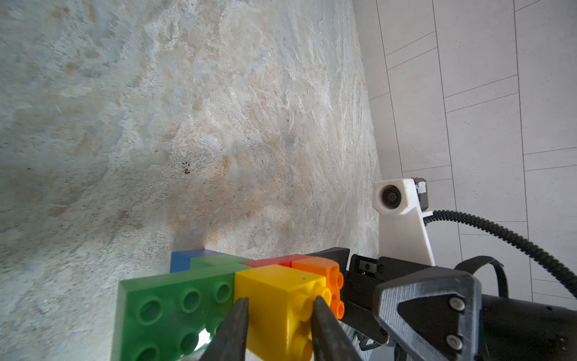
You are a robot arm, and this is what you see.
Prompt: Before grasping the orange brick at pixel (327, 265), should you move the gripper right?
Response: yes

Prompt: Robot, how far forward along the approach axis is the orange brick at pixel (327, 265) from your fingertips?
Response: 2.3 cm

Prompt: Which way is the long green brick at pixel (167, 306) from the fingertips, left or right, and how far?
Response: 4.4 cm left

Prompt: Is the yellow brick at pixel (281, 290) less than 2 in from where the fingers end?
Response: yes

